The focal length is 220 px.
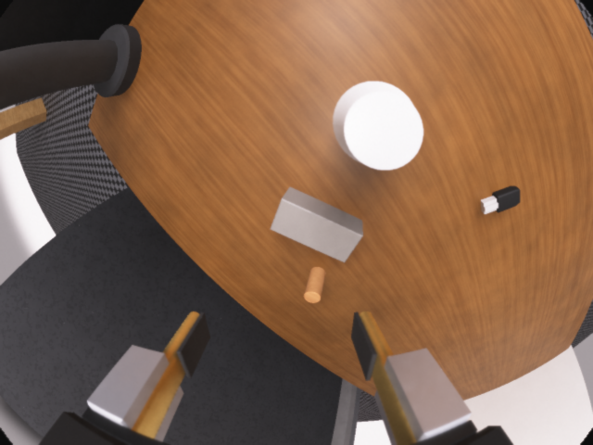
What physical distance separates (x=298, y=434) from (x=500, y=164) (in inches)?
34.93

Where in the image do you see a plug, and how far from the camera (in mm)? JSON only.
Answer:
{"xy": [501, 200], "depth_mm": 138}

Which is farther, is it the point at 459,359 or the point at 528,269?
the point at 459,359

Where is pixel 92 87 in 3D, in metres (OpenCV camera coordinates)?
(-1.427, -0.942, 0.887)

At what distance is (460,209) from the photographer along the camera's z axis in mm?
165

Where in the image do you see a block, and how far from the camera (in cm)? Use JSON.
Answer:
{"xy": [317, 224], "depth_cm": 17.7}

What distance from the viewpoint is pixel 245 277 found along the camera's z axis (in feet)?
0.889

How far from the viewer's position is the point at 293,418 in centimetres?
55.6

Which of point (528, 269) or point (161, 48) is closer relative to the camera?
point (161, 48)

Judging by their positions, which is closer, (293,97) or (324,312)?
(293,97)

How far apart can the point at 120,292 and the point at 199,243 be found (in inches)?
14.47

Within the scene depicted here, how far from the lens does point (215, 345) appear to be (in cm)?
53.7

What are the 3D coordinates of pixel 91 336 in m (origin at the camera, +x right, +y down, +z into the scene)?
(-0.448, 0.248, 0.296)

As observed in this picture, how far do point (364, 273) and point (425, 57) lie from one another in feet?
0.687

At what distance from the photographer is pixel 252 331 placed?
66.0 cm

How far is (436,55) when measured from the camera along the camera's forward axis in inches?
4.32

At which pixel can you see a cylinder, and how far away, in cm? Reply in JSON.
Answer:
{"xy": [314, 285], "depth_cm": 21.0}

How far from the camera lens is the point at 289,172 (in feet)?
0.618

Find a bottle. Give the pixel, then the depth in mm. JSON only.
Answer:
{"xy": [377, 125], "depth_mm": 73}

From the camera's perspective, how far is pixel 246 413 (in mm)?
468

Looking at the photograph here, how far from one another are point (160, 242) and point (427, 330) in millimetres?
664
